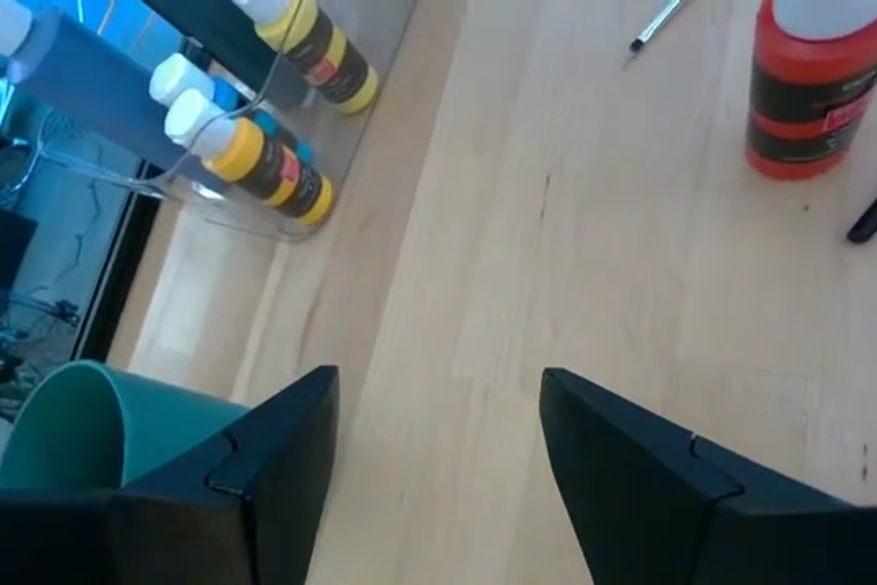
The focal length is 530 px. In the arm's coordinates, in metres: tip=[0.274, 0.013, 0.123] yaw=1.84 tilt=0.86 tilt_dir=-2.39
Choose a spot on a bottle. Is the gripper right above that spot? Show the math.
Bottle: pixel (824, 46)
Spot straight below the gripper: (570, 450)
Error right in the picture ≈ 0.096 m
Error up in the picture ≈ 0.093 m
Picture right, in the arm's axes = (cos(yaw), sin(yaw)) = (cos(1.84), sin(1.84)) = (-0.266, 0.964)
Picture up, in the arm's axes = (-sin(yaw), cos(yaw)) = (-0.964, -0.266)
Move = error right * picture right + error up * picture up = 0.096 * (-0.266, 0.964) + 0.093 * (-0.964, -0.266) = (-0.115, 0.068) m
Goal = tip + move = (0.274, 0.013) + (-0.115, 0.068) = (0.159, 0.081) m
Distance to move = sqrt((-0.115)^2 + 0.068^2) = 0.134 m
Lined up (within 0.02 m)? 0.134 >= 0.02, so no
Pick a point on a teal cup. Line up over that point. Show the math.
Teal cup: pixel (142, 431)
Spot straight below the gripper: (570, 450)
Error right in the picture ≈ -0.124 m
Error up in the picture ≈ 0.002 m
Picture right, in the arm's axes = (cos(yaw), sin(yaw)) = (cos(1.84), sin(1.84)) = (-0.266, 0.964)
Picture up, in the arm's axes = (-sin(yaw), cos(yaw)) = (-0.964, -0.266)
Move = error right * picture right + error up * picture up = -0.124 * (-0.266, 0.964) + 0.002 * (-0.964, -0.266) = (0.031, -0.120) m
Goal = tip + move = (0.274, 0.013) + (0.031, -0.120) = (0.305, -0.107) m
Distance to move = sqrt(0.031^2 + (-0.120)^2) = 0.124 m
Lined up to begin with (within 0.02 m)? 0.124 >= 0.02, so no
